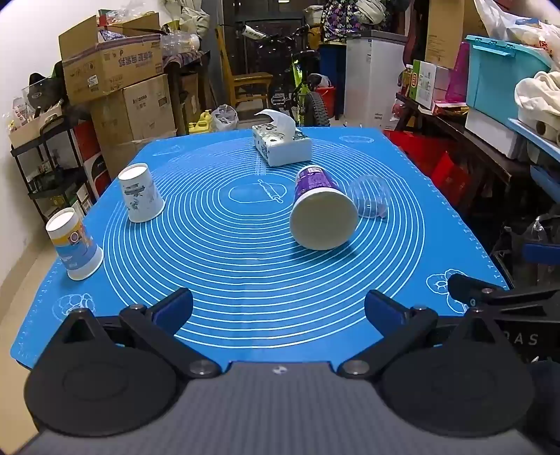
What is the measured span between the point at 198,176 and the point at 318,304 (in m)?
0.353

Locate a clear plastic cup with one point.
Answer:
(369, 196)

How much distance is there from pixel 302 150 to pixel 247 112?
2.140m

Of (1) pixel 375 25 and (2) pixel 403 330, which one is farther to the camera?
(1) pixel 375 25

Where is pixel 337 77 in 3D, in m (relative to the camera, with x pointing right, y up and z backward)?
(0.511, 1.342, -2.014)

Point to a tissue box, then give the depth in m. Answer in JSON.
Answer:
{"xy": [282, 142], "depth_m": 0.478}

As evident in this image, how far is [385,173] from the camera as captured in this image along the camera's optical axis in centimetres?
47.9

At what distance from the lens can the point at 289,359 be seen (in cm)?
21.5

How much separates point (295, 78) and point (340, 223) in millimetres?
1390

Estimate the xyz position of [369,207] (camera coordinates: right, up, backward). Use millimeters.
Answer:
(139, 32, -392)

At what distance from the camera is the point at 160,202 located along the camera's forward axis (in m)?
0.398

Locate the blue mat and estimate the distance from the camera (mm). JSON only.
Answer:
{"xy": [245, 280], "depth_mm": 290}

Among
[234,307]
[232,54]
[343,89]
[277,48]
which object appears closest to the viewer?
[234,307]

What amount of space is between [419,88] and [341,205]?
42.70 inches

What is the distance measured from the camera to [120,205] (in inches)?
16.76

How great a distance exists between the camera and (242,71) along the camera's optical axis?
8.939 feet

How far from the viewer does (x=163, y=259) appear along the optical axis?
0.318 m

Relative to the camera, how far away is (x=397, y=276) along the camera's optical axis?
0.284 meters

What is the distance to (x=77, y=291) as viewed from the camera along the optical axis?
26.7 centimetres

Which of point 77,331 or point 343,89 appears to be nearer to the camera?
point 77,331
